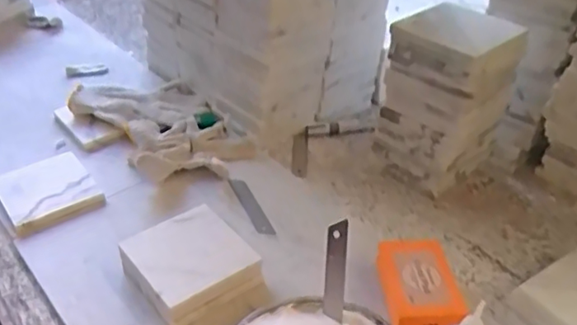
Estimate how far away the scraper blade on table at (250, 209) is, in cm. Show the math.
Opposite edges: (235, 179), (268, 234)
True size ≈ 7.2 cm
Size in the image = √((268 - 235)² + (234 - 179)²) = 64 px
Focal length ≈ 580 px
Depth = focal length · true size / size in the image = 580 · 7.2 / 64 = 65.2 cm
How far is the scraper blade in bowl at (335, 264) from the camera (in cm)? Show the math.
Opposite edges: (338, 221), (332, 318)
True size ≈ 8.0 cm
Size in the image = √((338 - 332)² + (318 - 221)²) = 97 px
Depth = focal length · true size / size in the image = 580 · 8.0 / 97 = 47.8 cm
